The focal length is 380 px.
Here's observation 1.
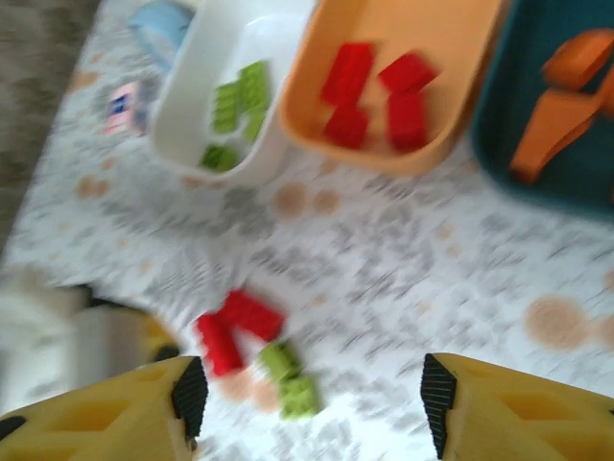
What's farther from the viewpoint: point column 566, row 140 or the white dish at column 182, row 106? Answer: white dish at column 182, row 106
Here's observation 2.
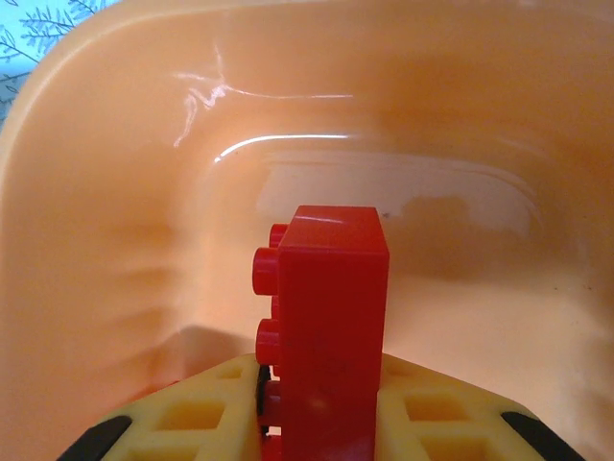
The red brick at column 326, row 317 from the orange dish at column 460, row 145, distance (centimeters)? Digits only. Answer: 7.3
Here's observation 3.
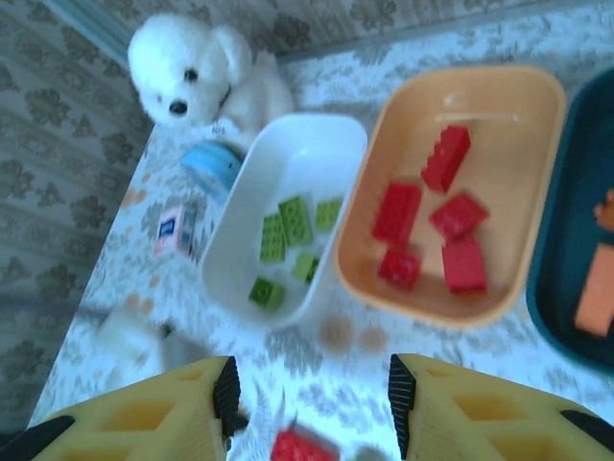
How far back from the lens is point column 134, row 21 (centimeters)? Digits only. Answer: 67.5
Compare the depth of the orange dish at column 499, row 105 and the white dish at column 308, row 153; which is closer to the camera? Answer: orange dish
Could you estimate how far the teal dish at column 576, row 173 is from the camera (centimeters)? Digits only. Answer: 32.9
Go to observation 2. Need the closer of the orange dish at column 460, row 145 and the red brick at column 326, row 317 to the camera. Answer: red brick
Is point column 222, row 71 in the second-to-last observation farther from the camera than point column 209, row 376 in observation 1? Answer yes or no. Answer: no
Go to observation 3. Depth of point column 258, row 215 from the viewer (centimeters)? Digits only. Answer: 50.0
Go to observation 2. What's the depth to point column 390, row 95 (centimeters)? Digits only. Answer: 9.9
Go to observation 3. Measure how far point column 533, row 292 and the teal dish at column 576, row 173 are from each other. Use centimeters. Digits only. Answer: 13.7
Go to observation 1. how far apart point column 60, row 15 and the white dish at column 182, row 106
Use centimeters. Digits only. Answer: 44.2
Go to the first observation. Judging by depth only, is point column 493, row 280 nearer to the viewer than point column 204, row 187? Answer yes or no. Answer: yes
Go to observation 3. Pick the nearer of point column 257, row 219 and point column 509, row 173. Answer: point column 509, row 173
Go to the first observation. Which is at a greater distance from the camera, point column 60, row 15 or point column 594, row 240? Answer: point column 60, row 15
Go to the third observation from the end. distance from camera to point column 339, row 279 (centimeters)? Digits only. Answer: 35.8
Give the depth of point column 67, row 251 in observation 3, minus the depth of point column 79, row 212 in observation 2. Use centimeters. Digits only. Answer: 58.9
